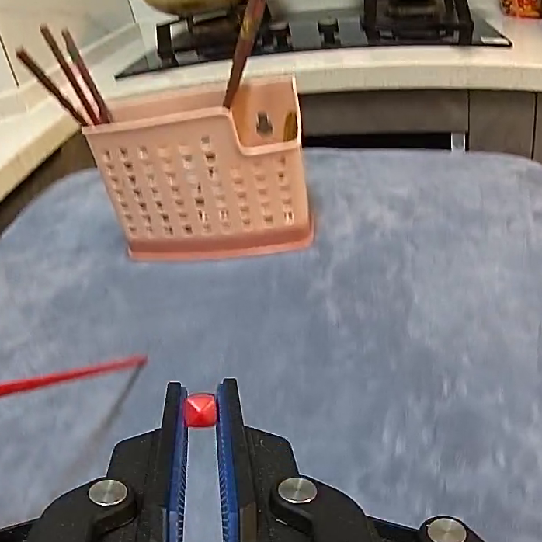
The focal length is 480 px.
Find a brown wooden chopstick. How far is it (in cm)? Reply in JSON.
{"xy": [60, 95], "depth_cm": 37.5}
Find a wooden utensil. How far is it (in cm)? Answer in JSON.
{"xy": [255, 8], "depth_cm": 35.7}
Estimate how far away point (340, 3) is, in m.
1.058
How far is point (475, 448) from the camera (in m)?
0.251
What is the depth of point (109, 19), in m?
1.152
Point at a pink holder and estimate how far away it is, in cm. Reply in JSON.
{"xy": [203, 179], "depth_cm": 40.8}
